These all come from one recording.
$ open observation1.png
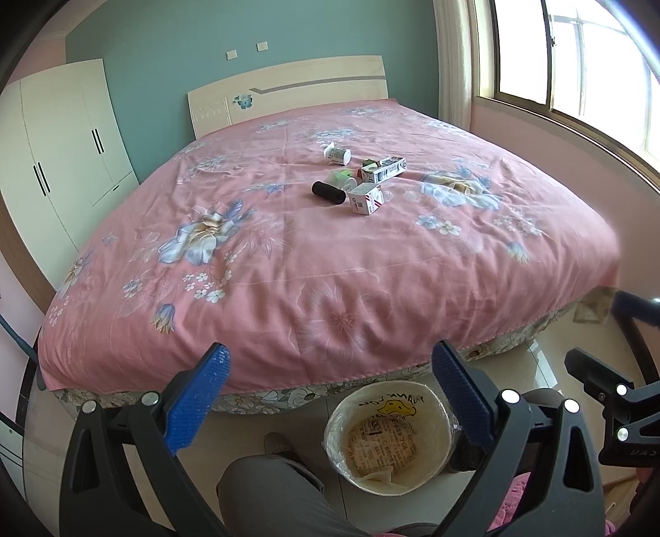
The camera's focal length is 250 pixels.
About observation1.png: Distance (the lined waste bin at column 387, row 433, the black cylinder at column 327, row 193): 26.6 inches
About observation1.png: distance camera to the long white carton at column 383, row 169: 22.6 inches
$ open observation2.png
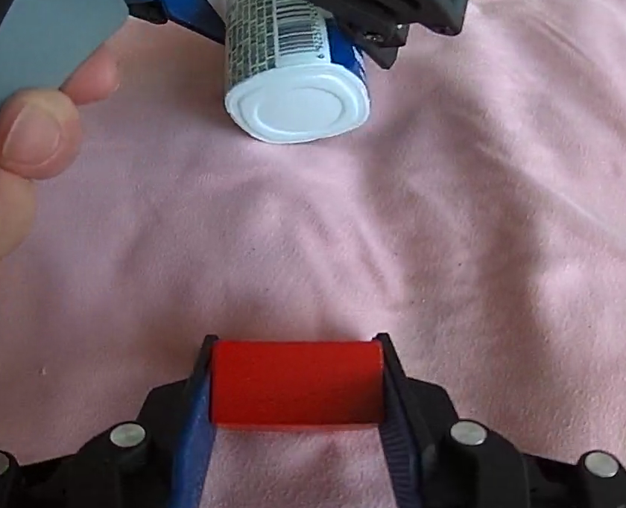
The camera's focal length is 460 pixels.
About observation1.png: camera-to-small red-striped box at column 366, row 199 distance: 18.1 inches
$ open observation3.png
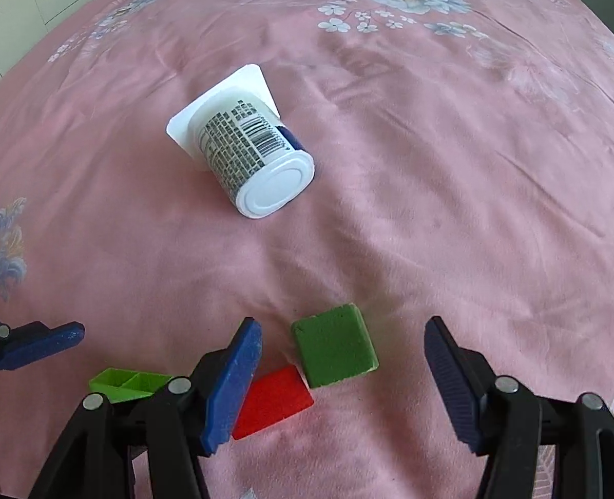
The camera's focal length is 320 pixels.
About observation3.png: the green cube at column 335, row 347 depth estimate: 4.8 inches
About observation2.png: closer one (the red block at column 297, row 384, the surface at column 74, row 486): The surface at column 74, row 486
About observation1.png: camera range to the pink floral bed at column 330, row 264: 14.9 inches
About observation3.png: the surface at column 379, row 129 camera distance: 7.8 inches
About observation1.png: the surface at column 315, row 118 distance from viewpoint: 57.0 inches
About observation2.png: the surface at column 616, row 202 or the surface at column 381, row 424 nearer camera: The surface at column 381, row 424
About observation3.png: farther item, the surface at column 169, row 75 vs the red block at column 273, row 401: The surface at column 169, row 75
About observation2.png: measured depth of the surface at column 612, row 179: 5.5 inches
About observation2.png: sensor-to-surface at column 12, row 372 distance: 5.0 inches
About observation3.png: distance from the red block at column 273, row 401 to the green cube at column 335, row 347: 1.4 inches
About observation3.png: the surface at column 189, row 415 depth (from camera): 2.8 inches
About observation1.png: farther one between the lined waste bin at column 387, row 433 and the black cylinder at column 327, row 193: The lined waste bin
